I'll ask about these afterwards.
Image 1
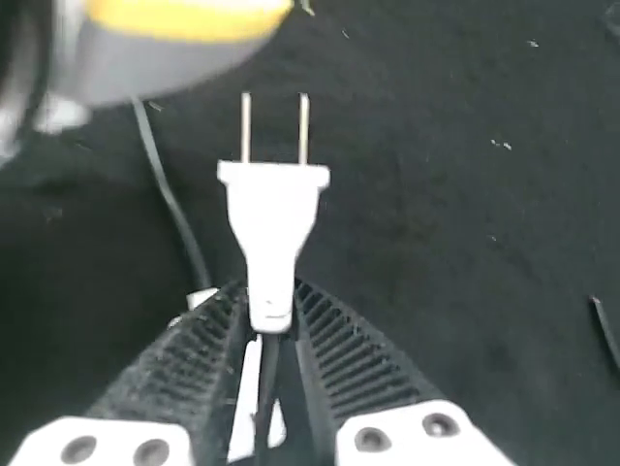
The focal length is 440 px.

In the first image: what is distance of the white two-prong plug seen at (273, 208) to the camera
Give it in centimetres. 11.0
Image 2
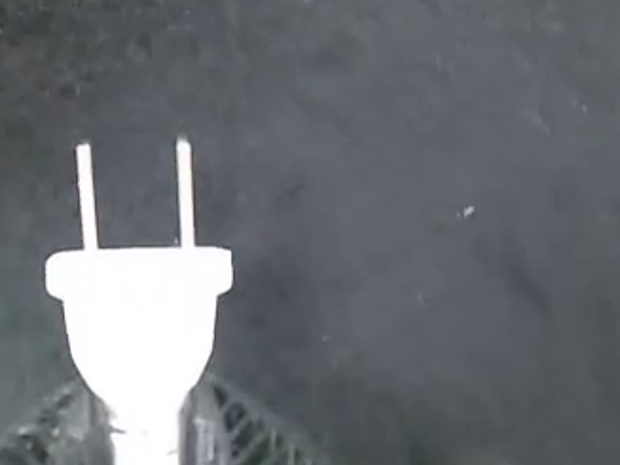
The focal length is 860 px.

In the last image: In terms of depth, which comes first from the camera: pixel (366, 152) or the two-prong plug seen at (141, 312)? two-prong plug seen at (141, 312)
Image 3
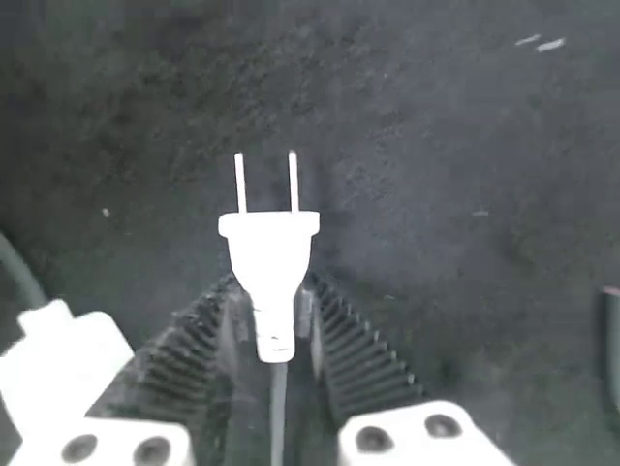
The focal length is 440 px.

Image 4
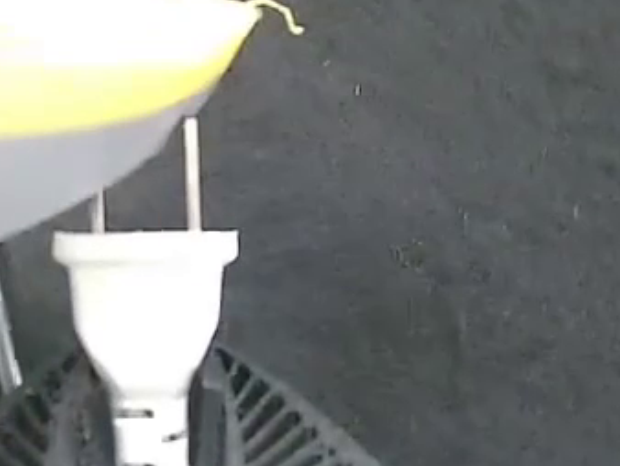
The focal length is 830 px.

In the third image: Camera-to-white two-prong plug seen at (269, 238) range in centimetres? 11.0
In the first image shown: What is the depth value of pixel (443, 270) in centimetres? 18.9
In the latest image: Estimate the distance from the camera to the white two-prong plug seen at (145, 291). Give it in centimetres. 11.0
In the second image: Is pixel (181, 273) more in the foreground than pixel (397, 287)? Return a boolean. True
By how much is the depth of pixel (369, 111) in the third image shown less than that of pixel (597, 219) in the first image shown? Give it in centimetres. 8.7
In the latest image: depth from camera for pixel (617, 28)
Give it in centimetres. 24.9
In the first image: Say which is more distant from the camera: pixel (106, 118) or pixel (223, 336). pixel (106, 118)
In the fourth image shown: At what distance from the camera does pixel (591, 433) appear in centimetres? 20.2
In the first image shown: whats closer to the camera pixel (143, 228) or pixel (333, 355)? pixel (333, 355)
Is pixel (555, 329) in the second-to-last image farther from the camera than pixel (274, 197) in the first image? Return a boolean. True
